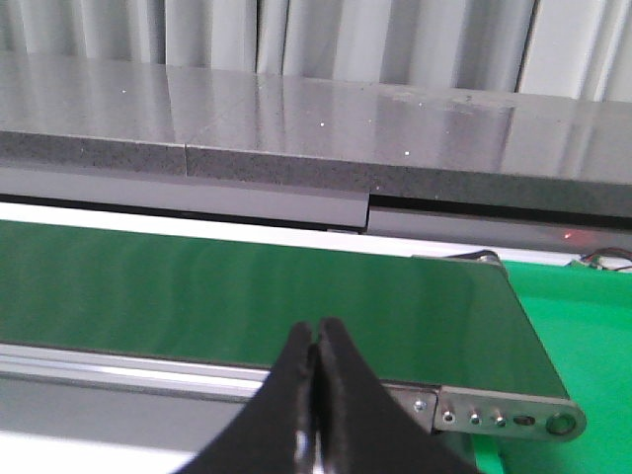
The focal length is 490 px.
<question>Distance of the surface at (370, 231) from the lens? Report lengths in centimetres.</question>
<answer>61.2 cm</answer>
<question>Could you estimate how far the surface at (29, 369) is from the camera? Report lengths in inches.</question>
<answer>11.5 in</answer>
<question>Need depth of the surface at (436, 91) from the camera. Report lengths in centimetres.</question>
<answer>104.1 cm</answer>
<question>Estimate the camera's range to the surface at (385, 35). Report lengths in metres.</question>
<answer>1.035 m</answer>
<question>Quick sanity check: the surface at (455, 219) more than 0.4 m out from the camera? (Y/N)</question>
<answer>Y</answer>
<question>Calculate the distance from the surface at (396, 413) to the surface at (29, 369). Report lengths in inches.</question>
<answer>11.3 in</answer>
